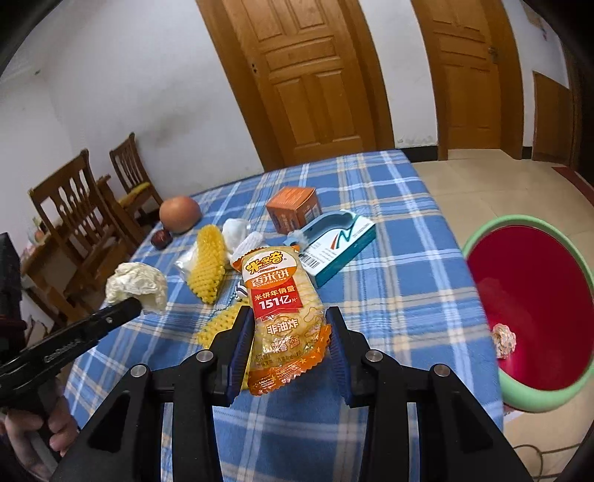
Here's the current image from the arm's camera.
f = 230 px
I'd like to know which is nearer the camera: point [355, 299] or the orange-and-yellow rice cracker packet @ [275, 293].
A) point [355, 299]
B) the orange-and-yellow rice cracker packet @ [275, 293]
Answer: B) the orange-and-yellow rice cracker packet @ [275, 293]
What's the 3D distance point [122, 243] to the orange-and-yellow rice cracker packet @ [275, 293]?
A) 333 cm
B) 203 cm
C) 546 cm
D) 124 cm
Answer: D) 124 cm
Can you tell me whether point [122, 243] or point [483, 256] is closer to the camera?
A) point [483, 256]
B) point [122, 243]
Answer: A) point [483, 256]
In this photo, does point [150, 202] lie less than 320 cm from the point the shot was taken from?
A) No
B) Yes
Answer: B) Yes
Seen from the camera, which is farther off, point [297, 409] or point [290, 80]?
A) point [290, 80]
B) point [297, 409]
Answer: A) point [290, 80]
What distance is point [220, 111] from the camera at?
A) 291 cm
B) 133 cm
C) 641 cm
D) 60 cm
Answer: B) 133 cm
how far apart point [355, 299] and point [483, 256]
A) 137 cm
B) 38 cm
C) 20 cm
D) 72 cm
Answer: C) 20 cm
